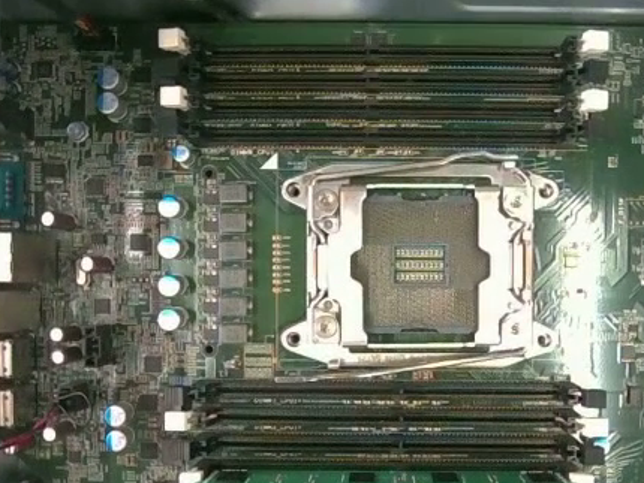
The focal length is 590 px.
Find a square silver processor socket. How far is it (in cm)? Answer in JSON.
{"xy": [417, 260], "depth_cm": 22.0}
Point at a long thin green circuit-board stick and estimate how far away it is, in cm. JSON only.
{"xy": [385, 482], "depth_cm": 20.7}
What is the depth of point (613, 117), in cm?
22.1
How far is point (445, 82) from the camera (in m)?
0.218
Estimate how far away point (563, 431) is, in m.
0.220
